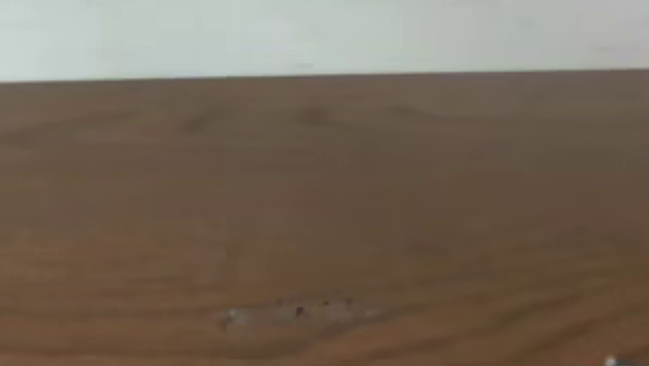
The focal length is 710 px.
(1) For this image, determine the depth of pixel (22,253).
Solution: 0.38 m.
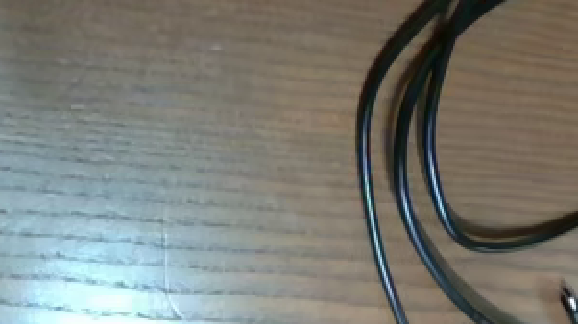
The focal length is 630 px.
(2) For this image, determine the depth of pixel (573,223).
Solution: 0.26 m.
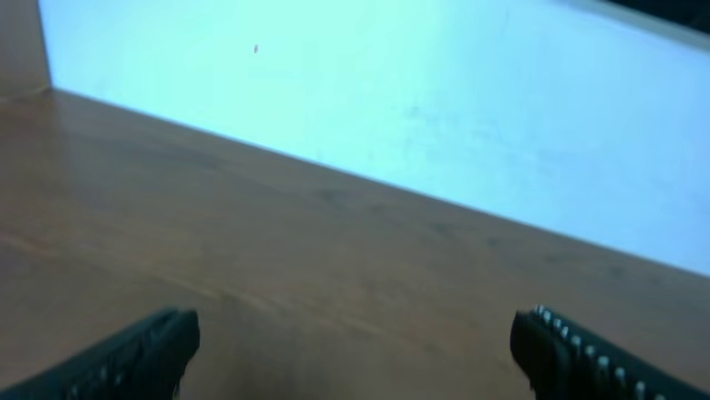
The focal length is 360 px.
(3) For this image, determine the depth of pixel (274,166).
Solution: 0.61 m.
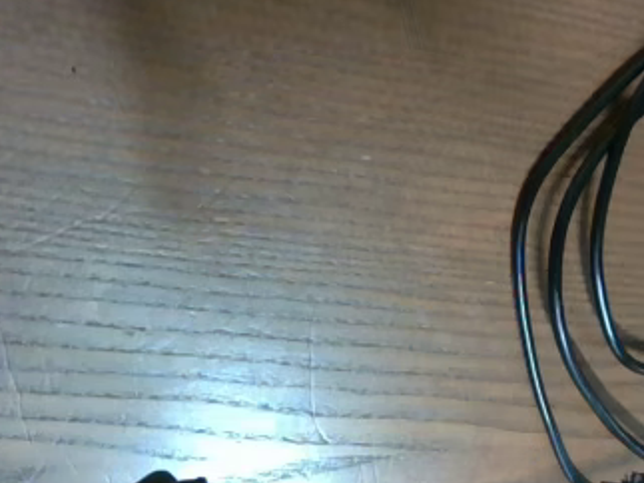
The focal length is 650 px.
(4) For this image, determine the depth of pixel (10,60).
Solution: 0.17 m.
